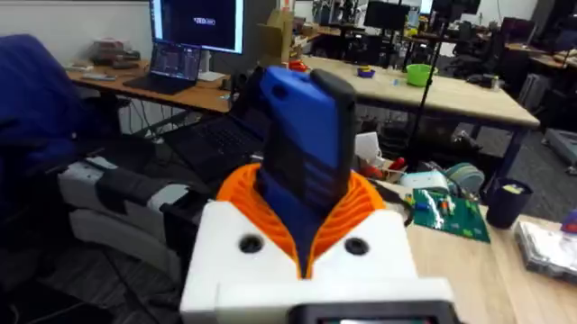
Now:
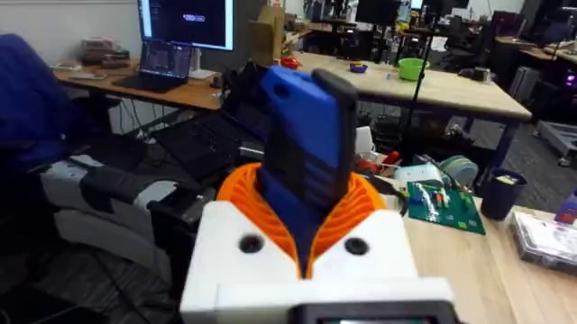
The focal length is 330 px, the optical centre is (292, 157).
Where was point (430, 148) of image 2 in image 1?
[436, 154]
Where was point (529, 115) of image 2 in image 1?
[537, 123]
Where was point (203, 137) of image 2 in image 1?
[211, 139]
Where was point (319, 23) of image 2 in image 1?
[327, 27]
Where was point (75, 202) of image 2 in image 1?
[90, 203]
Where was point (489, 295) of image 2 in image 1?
[493, 304]
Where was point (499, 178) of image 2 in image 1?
[505, 187]
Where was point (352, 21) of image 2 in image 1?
[361, 25]
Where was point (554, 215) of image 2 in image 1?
[560, 225]
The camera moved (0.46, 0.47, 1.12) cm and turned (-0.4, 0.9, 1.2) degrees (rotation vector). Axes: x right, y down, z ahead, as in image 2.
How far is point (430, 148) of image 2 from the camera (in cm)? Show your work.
Match in image 1: (436, 154)
Lens distortion: small
Without the rotation = (436, 154) rotated by (0.4, -0.9, -1.2) degrees = (430, 149)
Disparity in y = 149 − 148 = 1 px, too small to triangulate
Depth ≈ 223.7 cm
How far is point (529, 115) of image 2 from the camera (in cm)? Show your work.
Match in image 1: (537, 123)
Lens distortion: small
Without the rotation = (537, 123) rotated by (0.4, -0.9, -1.2) degrees = (528, 116)
Disparity in x = 528 − 529 = -1 px, too small to triangulate
Depth ≈ 199.3 cm
